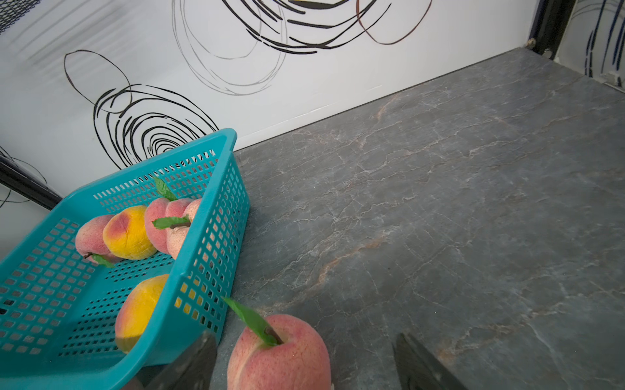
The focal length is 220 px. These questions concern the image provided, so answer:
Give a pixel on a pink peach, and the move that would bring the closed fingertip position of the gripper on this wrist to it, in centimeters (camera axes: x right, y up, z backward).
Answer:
[280, 354], offset (-1.6, -4.4, -4.2)

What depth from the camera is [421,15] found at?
1.176 feet

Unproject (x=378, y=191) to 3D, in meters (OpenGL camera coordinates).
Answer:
(0.091, 0.003, -0.273)

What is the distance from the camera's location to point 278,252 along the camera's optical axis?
27.1 cm

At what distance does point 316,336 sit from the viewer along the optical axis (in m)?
0.161

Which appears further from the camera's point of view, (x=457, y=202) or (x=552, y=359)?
(x=457, y=202)

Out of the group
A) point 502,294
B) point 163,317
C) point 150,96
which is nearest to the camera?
point 163,317

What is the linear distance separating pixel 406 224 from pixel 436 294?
0.069 meters

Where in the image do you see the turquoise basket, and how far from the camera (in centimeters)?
(145, 167), 34.1 centimeters

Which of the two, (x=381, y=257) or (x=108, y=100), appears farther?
(x=108, y=100)

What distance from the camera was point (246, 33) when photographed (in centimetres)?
38.6

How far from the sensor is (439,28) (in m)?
0.368

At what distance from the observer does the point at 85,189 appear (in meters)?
0.378

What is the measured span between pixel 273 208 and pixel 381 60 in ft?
1.056

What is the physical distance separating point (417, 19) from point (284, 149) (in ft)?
0.989

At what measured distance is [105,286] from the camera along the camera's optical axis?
35.4 centimetres

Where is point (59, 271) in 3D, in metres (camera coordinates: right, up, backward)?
(-0.384, -0.113, -0.340)

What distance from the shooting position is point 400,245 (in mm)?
220

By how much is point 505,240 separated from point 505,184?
6.1 cm
